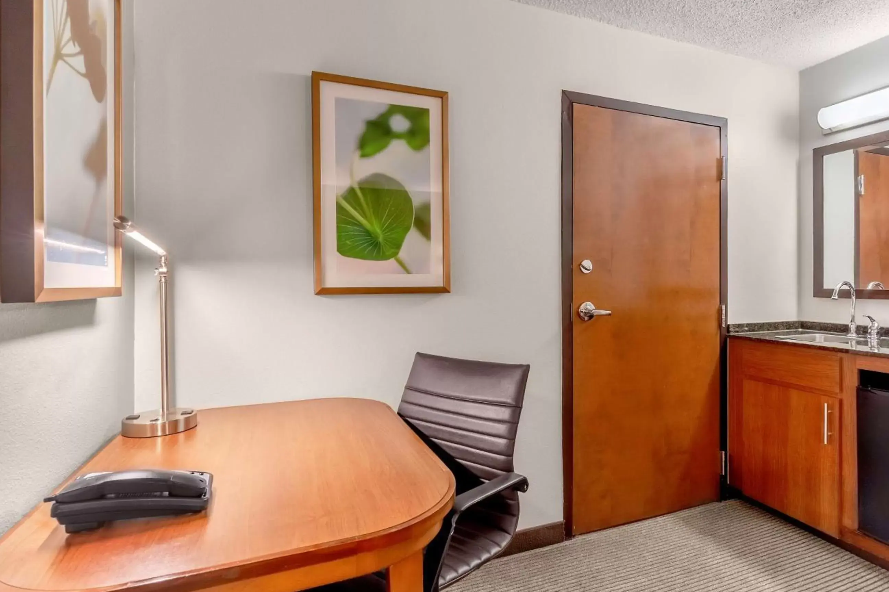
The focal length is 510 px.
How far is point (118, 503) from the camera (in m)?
0.84
